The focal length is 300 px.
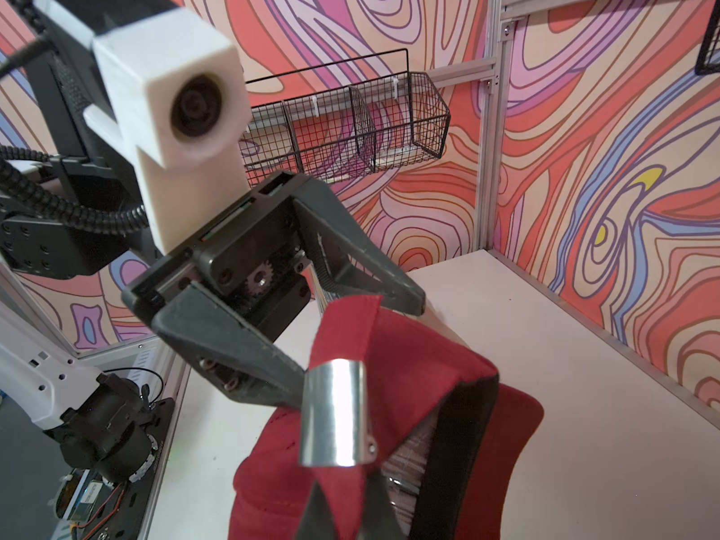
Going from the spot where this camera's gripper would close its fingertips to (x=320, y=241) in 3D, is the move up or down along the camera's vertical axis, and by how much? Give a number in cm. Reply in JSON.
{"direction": "up", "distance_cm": 6.5}

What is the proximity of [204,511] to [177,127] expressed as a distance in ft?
1.518

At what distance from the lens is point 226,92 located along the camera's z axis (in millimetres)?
102

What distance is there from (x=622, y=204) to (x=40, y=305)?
1.078 m

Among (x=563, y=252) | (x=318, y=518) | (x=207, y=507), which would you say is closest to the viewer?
(x=318, y=518)

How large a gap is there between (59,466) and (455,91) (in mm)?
927

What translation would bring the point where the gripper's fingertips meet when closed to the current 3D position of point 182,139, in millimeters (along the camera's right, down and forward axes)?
(-56, -90, 1)

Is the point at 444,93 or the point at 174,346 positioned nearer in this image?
the point at 174,346

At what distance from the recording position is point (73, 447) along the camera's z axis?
0.363 m

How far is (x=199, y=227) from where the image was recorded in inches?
5.67

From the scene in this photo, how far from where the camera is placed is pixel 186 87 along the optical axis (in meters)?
0.092

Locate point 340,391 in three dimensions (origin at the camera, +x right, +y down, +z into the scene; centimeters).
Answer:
(-0.5, 2.9, 7.6)

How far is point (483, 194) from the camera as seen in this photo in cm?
73.6

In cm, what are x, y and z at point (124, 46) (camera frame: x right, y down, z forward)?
(-6.5, -5.8, 8.2)

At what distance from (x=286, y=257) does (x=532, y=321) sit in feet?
1.757

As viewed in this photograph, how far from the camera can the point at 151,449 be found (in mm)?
444

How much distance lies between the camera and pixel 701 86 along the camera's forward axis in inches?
14.17

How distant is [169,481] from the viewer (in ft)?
1.376

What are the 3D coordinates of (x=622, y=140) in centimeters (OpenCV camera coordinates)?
(38.4, -17.7, 45.2)

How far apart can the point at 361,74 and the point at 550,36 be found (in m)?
0.321

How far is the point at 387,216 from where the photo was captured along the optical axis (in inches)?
28.19

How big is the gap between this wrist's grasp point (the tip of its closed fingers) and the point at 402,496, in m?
0.041

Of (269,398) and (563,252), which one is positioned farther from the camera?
(563,252)

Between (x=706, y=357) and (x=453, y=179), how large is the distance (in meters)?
0.491

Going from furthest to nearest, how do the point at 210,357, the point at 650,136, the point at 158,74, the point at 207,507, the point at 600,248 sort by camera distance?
the point at 600,248 > the point at 650,136 > the point at 207,507 > the point at 210,357 > the point at 158,74

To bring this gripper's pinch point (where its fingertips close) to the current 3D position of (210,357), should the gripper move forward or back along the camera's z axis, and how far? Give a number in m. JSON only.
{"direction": "forward", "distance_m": 0.023}

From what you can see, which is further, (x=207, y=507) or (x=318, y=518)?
(x=207, y=507)
